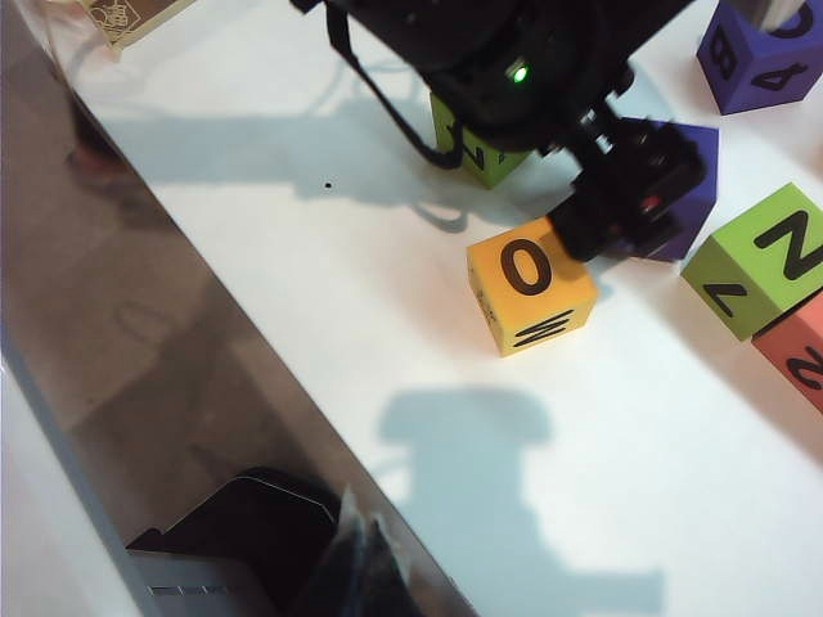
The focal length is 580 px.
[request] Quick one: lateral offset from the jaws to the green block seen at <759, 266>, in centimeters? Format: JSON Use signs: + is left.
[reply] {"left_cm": -16.5}
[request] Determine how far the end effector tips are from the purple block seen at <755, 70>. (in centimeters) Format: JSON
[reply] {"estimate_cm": 34.4}
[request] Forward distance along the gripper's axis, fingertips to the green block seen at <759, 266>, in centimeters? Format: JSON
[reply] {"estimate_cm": 18.7}
